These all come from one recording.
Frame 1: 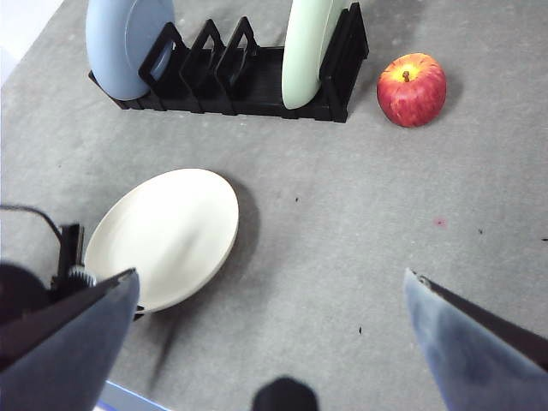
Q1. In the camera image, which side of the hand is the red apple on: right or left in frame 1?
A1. Right

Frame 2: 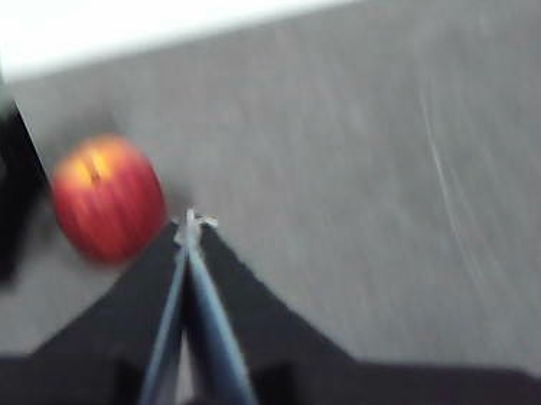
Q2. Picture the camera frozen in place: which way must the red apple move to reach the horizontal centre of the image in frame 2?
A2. Right

